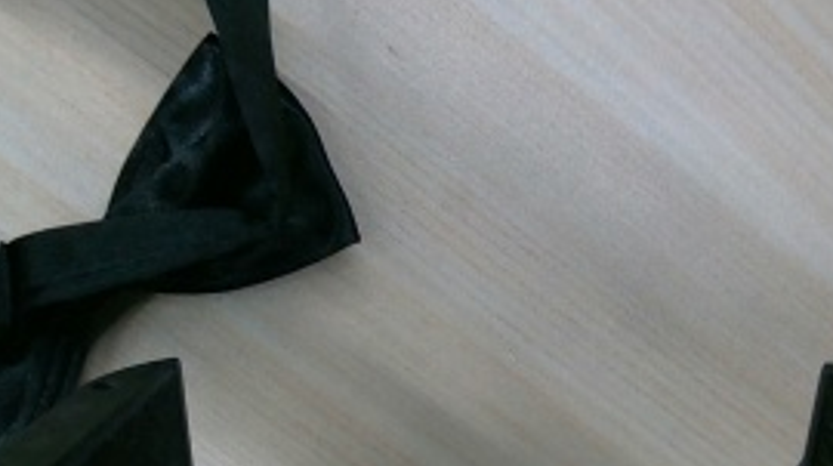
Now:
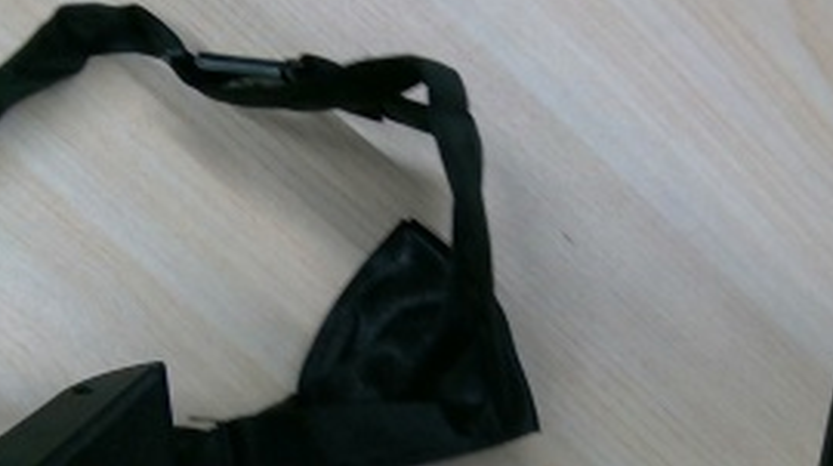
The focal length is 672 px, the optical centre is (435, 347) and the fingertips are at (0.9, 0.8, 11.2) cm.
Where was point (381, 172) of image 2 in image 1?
out of view
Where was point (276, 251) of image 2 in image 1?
[78, 86]
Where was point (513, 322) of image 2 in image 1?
[336, 141]
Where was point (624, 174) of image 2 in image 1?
out of view
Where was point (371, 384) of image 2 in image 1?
[165, 197]
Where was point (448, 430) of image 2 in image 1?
[244, 229]
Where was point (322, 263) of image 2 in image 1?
[128, 95]
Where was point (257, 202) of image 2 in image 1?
[52, 34]
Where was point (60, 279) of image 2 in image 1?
out of view
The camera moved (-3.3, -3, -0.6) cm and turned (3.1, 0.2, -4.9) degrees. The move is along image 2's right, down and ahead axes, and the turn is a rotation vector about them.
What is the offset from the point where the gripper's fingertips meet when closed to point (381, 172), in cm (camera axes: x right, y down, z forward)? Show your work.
Same point in image 1: out of view, so can't triangulate
Depth ≈ 14.0 cm
Right of the camera = (x - centre x) · depth / focal length = (381 - 435) · 14.0 / 672 = -1.1 cm
Down from the camera = (y - centre y) · depth / focal length = (172 - 347) · 14.0 / 672 = -3.6 cm
Offset = (right, down, depth) - fingertips = (-1.1, -3.6, 14.0) - (0.9, 0.8, 11.2) = (-2.0, -4.4, 2.8) cm
Between the fingers? no
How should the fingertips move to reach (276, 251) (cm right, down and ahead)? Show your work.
Same point in image 1: (78, 86)
Lens distortion: small
With the camera's turn undone = (78, 86) rotated by (-3.1, -0.2, 4.9) degrees = (104, 98)
Disparity in x = 104 - 276 = -172 px
Pixels from centre = 104 - 435 = -331 px
Depth = (focal length · move right - pixels from centre · move ahead) / disparity = (672 · (-3.3) - (-331) · (-0.6)) / (-172) = (-2217.6 - 198.6) / (-172) = -2416.2 / (-172) = 14.0 cm
Right of the camera = (x - centre x) · depth / focal length = (276 - 435) · 14.0 / 672 = -3.3 cm
Down from the camera = (y - centre y) · depth / focal length = (251 - 347) · 14.0 / 672 = -2.0 cm
Offset = (right, down, depth) - fingertips = (-3.3, -2.0, 14.0) - (0.9, 0.8, 11.2) = (-4.2, -2.8, 2.8) cm
Between the fingers? no
